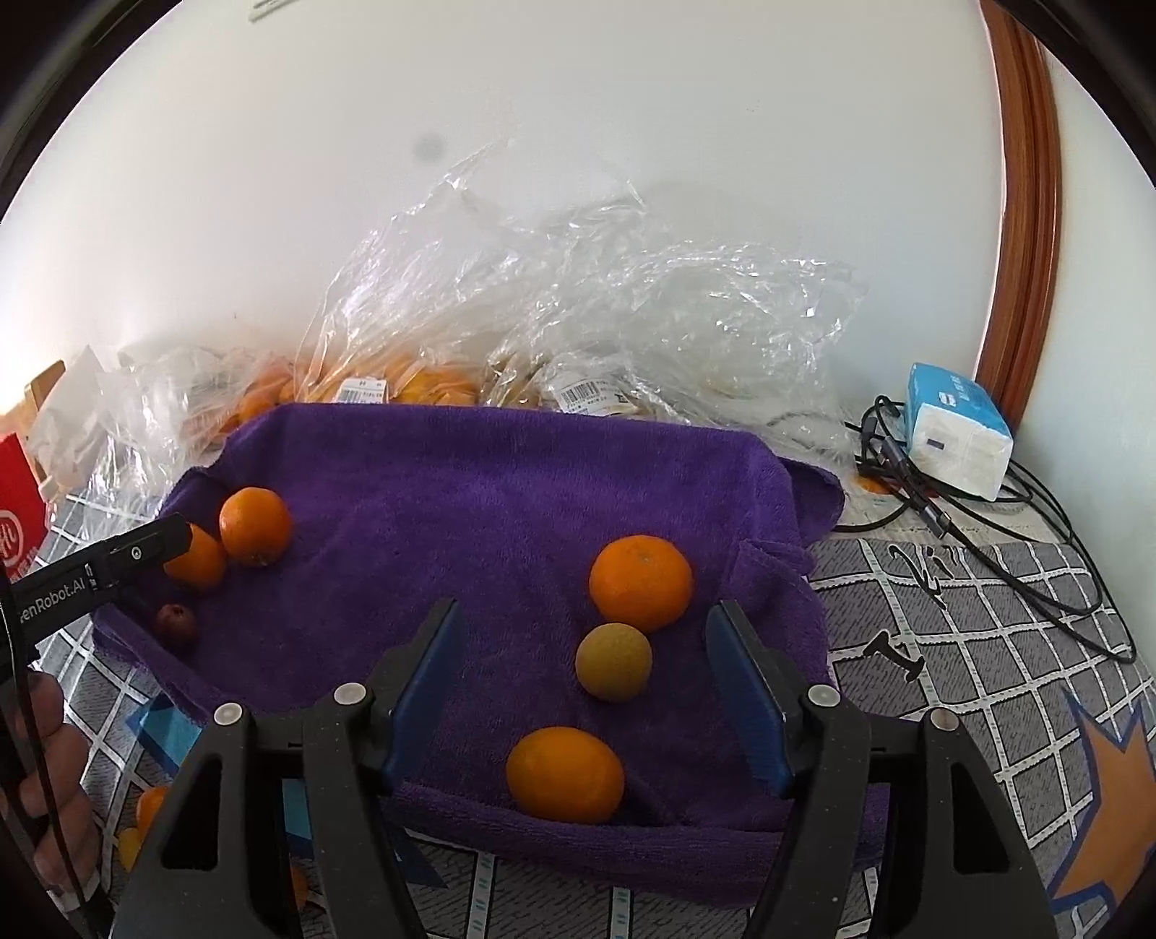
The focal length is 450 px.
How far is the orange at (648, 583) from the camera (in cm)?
17.2
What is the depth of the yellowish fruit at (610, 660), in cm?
15.2
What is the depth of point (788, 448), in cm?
27.8
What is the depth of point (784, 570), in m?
0.151
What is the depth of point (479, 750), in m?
0.129
